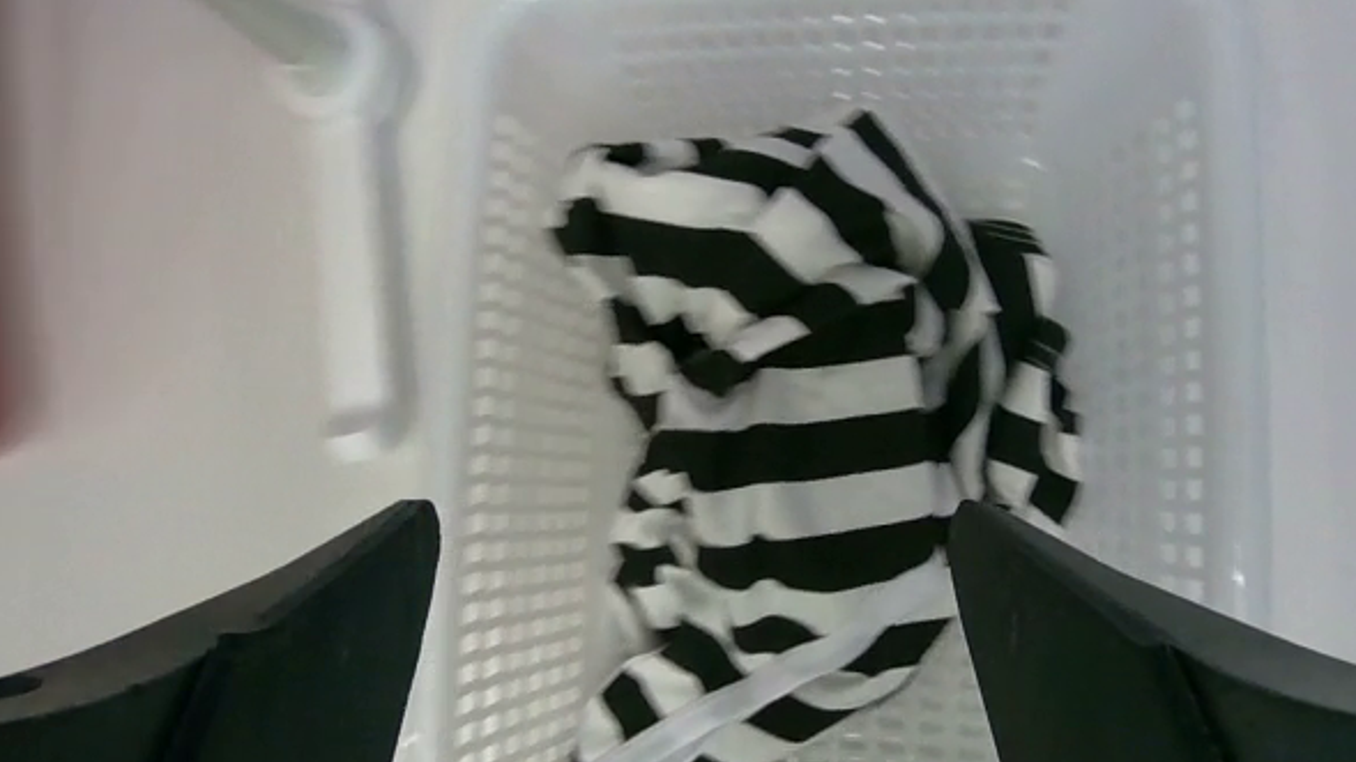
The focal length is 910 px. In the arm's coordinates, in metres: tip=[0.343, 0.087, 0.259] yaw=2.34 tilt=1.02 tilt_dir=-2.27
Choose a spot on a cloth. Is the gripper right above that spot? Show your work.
Cloth: pixel (839, 351)
Going straight down, the gripper lands at: (775, 529)
Offset right in the picture ≈ 0.022 m
Offset up in the picture ≈ 0.059 m
Picture right, in the arm's axes = (cos(yaw), sin(yaw)) = (cos(2.34), sin(2.34)) = (-0.696, 0.718)
Picture up, in the arm's axes = (-sin(yaw), cos(yaw)) = (-0.718, -0.696)
Move = offset right × picture right + offset up × picture up = 0.022 × (-0.696, 0.718) + 0.059 × (-0.718, -0.696) = (-0.058, -0.025) m
Goal = tip + move = (0.343, 0.087) + (-0.058, -0.025) = (0.285, 0.062) m
Length of the move = √((-0.058)² + (-0.025)²) = 0.063 m
Lined up (within 0.02 m)? 0.063 ≥ 0.02, so no
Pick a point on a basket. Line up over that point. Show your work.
Basket: pixel (1064, 74)
Going straight down, the gripper lands at: (775, 529)
Offset right in the picture ≈ 0.108 m
Offset up in the picture ≈ 0.167 m
Picture right, in the arm's axes = (cos(yaw), sin(yaw)) = (cos(2.34), sin(2.34)) = (-0.696, 0.718)
Picture up, in the arm's axes = (-sin(yaw), cos(yaw)) = (-0.718, -0.696)
Move = offset right × picture right + offset up × picture up = 0.108 × (-0.696, 0.718) + 0.167 × (-0.718, -0.696) = (-0.195, -0.039) m
Goal = tip + move = (0.343, 0.087) + (-0.195, -0.039) = (0.148, 0.048) m
Length of the move = √((-0.195)² + (-0.039)²) = 0.199 m
Already lined up (within 0.02 m)? 0.199 ≥ 0.02, so no
